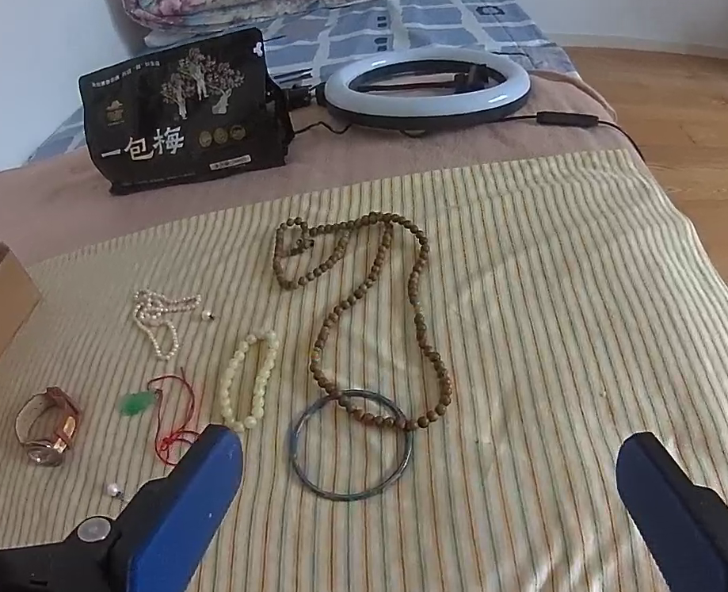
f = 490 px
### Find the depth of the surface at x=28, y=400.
Approximately 0.336 meters

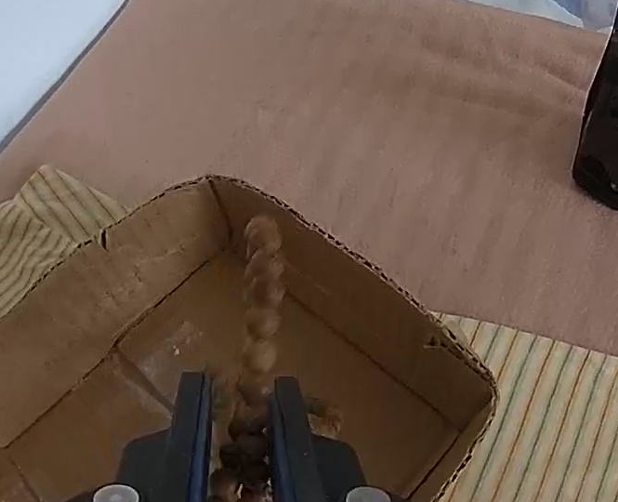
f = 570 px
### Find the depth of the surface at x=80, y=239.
Approximately 0.321 meters

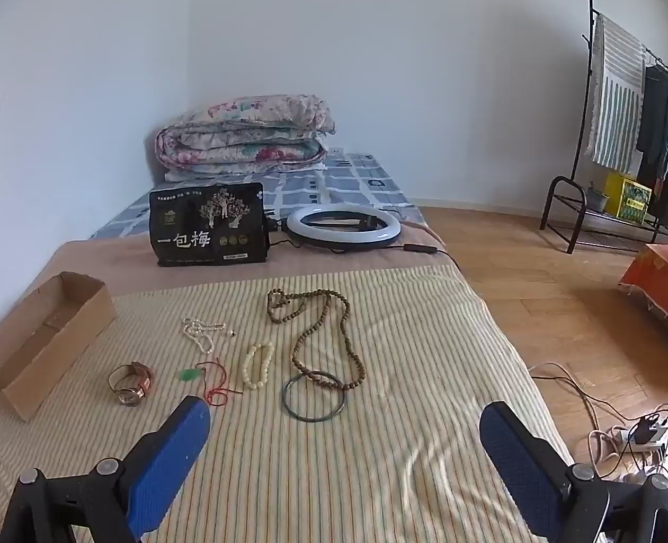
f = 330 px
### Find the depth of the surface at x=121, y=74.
Approximately 0.852 meters

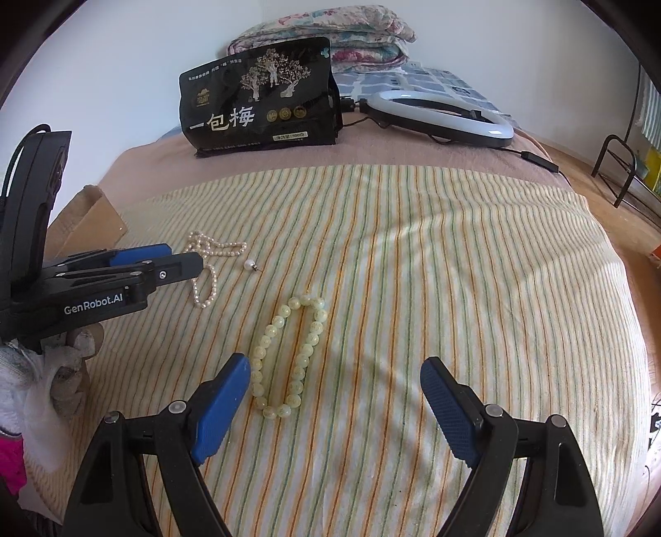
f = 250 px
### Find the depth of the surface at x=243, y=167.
Approximately 0.280 meters

